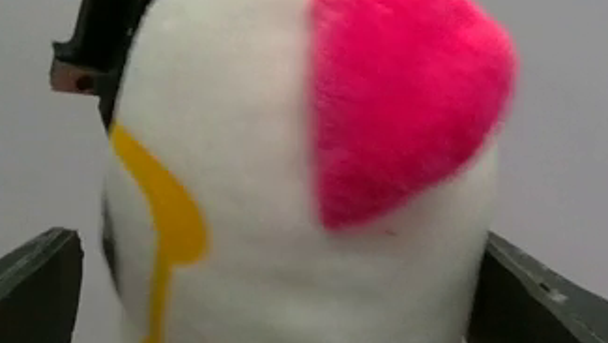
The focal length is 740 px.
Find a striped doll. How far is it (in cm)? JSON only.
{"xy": [318, 85], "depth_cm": 10.9}
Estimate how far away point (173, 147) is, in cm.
11.6
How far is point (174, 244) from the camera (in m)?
0.12
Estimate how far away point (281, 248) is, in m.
0.11
